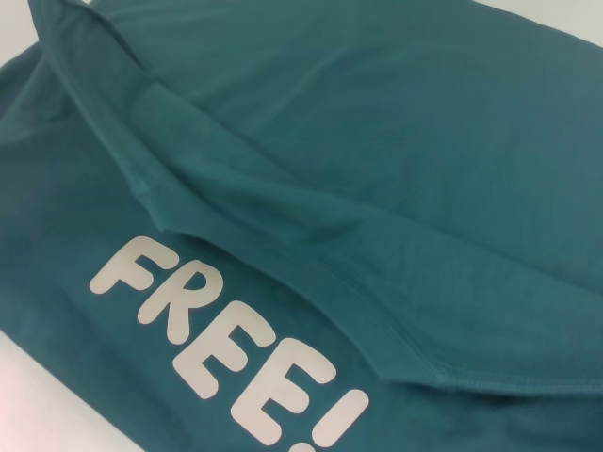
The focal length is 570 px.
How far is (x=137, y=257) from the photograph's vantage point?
351 mm

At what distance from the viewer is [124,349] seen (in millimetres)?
316

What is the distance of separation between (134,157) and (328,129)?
0.14 meters

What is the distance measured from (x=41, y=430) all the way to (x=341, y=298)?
17.1cm

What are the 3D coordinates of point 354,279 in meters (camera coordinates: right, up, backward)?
(0.028, -0.030, -0.331)

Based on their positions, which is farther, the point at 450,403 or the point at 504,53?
the point at 504,53

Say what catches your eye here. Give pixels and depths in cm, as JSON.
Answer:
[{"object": "lettering", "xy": [218, 349], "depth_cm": 31.4}, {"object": "hem", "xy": [284, 255], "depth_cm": 34.4}]

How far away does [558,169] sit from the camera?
0.38m

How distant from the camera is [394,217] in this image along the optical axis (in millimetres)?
354

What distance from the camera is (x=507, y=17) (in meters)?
0.46

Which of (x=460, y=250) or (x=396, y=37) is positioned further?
(x=396, y=37)

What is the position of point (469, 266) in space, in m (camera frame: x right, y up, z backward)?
(0.095, -0.023, -0.335)

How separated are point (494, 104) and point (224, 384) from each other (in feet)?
0.88

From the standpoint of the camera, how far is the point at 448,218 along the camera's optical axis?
35.7 centimetres

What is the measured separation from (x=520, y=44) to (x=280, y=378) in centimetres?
31.5

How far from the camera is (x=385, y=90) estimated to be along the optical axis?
41.9 centimetres

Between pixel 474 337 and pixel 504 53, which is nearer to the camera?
pixel 474 337

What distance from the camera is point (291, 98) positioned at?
1.376 feet
